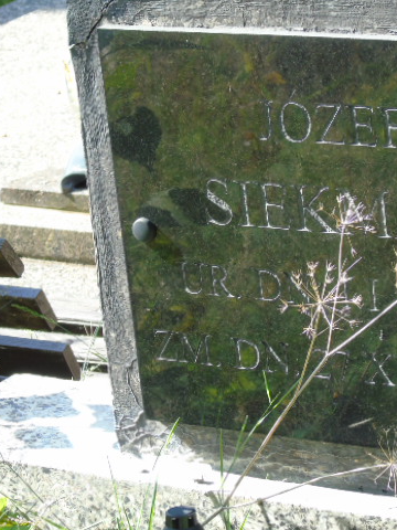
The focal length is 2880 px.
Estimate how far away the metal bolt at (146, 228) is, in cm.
282.5
